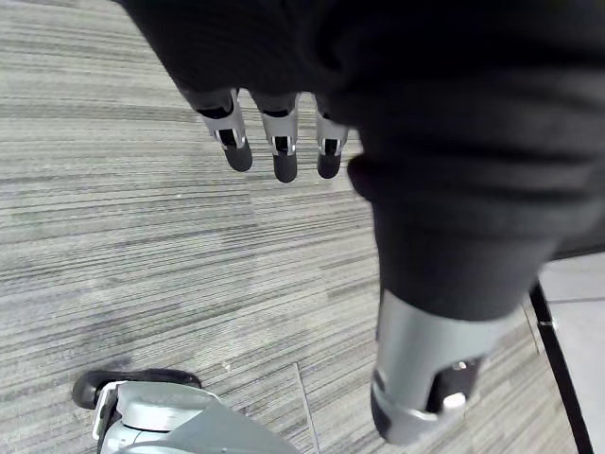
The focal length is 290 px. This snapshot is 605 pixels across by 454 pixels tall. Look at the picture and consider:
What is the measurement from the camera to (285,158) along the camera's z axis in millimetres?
160

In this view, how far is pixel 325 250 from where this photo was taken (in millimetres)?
711

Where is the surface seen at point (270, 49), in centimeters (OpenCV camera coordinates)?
(-0.8, -4.1, 6.3)

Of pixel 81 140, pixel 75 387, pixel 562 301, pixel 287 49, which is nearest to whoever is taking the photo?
pixel 287 49

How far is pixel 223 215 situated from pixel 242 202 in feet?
0.171

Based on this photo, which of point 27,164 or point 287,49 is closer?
point 287,49

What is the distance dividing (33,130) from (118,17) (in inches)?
12.30

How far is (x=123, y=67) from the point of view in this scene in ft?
1.918

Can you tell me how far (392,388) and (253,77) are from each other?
9.7 cm

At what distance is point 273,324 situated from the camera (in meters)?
0.603

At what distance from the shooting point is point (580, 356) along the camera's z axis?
3.063 ft

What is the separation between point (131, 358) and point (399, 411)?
20.72 inches

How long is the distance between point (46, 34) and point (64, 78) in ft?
0.327

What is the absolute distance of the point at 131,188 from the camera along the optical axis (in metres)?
0.539

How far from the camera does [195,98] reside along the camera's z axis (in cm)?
9.3

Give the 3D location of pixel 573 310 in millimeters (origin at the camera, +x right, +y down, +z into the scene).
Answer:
(876, 246, 938)

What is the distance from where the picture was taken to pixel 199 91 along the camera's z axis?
3.35 inches

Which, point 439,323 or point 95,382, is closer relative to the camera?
point 439,323

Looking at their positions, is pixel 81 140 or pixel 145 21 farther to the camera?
pixel 81 140

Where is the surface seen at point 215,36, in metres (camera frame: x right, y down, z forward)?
(-0.021, -0.045, 0.064)

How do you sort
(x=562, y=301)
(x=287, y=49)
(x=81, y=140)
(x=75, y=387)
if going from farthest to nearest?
(x=562, y=301), (x=81, y=140), (x=75, y=387), (x=287, y=49)

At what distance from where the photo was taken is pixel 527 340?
1.032 meters

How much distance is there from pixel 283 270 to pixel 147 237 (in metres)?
0.276
